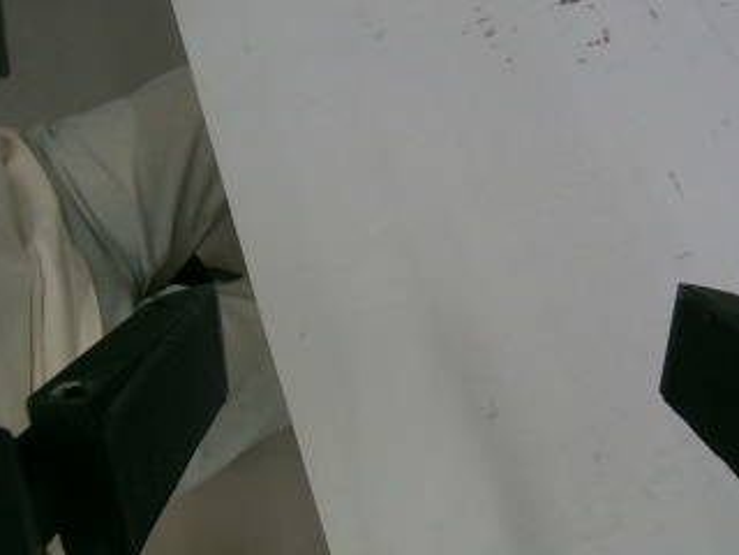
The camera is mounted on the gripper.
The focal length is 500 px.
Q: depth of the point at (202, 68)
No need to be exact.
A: 33 cm
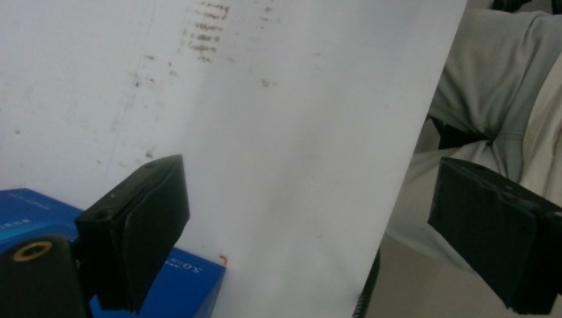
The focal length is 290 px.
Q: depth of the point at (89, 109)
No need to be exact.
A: 31 cm
